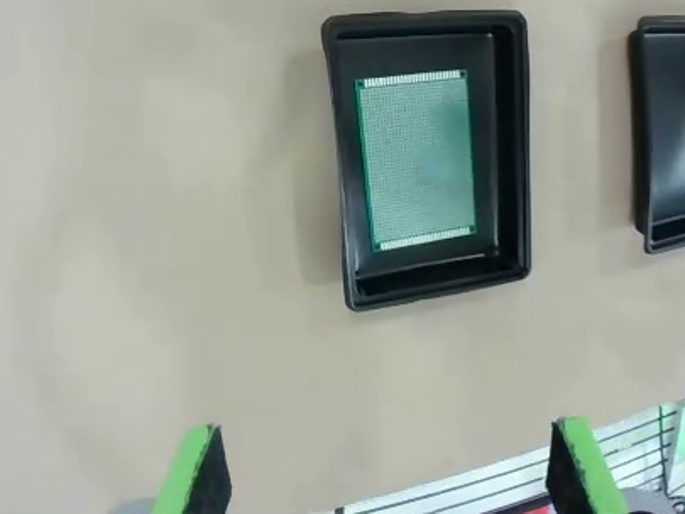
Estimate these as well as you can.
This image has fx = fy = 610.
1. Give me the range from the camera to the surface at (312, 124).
From the viewpoint of this photo, the surface at (312, 124) is 39.2 centimeters away.
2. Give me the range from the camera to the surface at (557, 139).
From the viewpoint of this photo, the surface at (557, 139) is 43.5 centimeters away.
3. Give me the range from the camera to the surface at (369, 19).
From the viewpoint of this photo, the surface at (369, 19) is 35.1 centimeters away.
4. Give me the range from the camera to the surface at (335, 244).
From the viewpoint of this photo, the surface at (335, 244) is 42.0 centimeters away.
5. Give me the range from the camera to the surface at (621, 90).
From the viewpoint of this photo, the surface at (621, 90) is 43.5 centimeters away.
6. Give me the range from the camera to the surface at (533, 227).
From the viewpoint of this photo, the surface at (533, 227) is 45.4 centimeters away.
